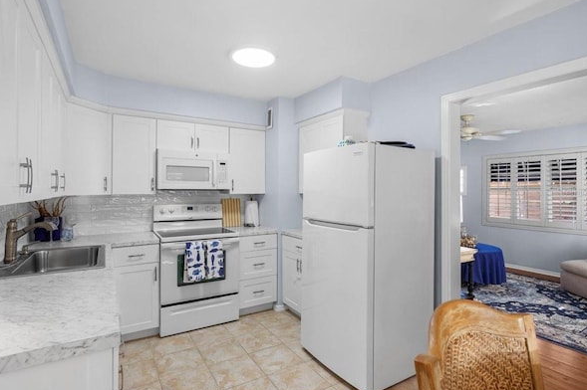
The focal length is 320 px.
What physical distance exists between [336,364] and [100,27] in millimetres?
2868

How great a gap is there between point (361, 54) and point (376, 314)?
6.39 feet

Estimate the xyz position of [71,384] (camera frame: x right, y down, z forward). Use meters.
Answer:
(-0.73, 0.62, 1.03)

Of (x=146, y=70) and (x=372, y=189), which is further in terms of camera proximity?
(x=146, y=70)

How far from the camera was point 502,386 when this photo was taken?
1113mm

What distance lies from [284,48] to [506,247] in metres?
5.64

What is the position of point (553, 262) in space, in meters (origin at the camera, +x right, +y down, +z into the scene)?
(4.26, 1.10, 5.27)

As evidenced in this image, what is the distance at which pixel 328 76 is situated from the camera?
2960mm

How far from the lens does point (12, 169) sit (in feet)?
3.65

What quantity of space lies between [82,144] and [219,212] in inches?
61.5

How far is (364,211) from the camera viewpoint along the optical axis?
2078 millimetres

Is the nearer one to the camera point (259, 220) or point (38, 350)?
point (38, 350)

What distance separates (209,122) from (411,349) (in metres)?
2.89

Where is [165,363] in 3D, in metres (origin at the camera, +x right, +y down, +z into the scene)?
(-1.00, 1.33, 2.48)

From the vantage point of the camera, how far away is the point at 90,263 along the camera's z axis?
7.75 ft

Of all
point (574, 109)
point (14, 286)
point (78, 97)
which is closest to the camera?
point (14, 286)

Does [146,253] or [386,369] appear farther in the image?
[146,253]

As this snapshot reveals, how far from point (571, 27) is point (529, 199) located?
4697 mm

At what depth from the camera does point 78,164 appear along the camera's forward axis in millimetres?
2759

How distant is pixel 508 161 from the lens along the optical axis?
5863mm

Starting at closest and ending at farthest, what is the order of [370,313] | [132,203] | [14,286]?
[14,286] < [370,313] < [132,203]

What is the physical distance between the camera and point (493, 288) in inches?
181

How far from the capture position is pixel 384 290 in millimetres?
2135
